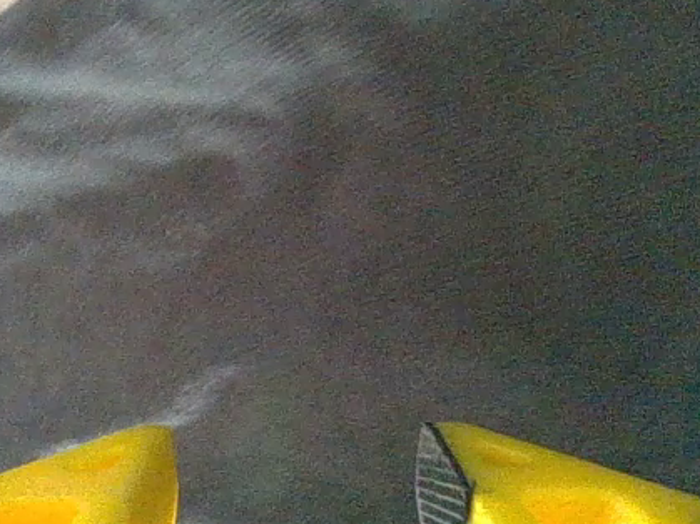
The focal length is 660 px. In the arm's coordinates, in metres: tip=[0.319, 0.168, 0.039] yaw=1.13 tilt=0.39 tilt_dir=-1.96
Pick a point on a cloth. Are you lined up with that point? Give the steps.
Cloth: pixel (428, 141)
Going straight down, the gripper lands at: (356, 341)
Gap right in the image ≈ 0.010 m
Gap up in the image ≈ 0.040 m
Image right, in the arm's axes = (cos(yaw), sin(yaw)) = (cos(1.13), sin(1.13)) = (0.427, 0.904)
Image up, in the arm's axes = (-sin(yaw), cos(yaw)) = (-0.904, 0.427)
Move = gap right × image right + gap up × image up = 0.010 × (0.427, 0.904) + 0.040 × (-0.904, 0.427) = (-0.032, 0.026) m
Goal = tip + move = (0.319, 0.168) + (-0.032, 0.026) = (0.287, 0.194) m
Length of the move = √((-0.032)² + 0.026²) = 0.041 m
Lined up (within 0.02 m)? 0.041 ≥ 0.02, so no
